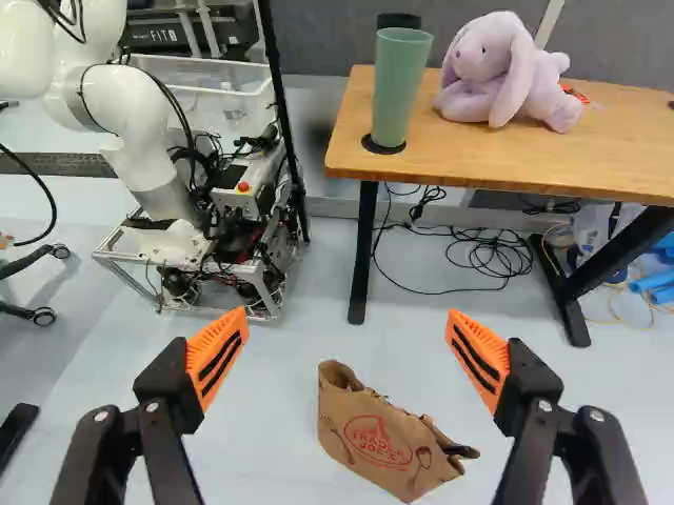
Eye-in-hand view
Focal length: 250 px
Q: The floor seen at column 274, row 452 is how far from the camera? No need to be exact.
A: 76 centimetres
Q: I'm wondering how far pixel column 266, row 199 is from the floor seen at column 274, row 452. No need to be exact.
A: 77 centimetres
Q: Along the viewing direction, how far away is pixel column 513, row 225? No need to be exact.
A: 127 centimetres
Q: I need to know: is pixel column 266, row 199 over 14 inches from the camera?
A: yes
